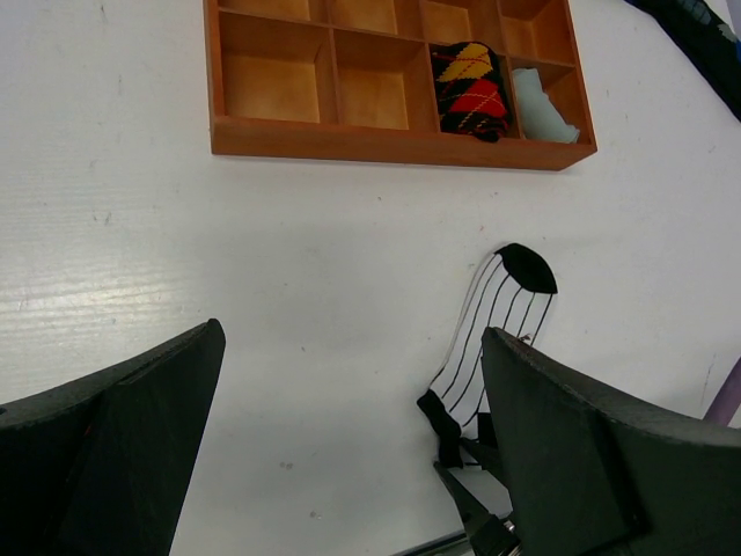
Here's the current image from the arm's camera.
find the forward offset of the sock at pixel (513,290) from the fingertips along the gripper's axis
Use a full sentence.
Along where the gripper points, the separation between its tips and the sock at pixel (513,290) is 183 mm.
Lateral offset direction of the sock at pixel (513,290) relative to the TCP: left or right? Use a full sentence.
With the gripper as reference, the sock at pixel (513,290) sits to the right.
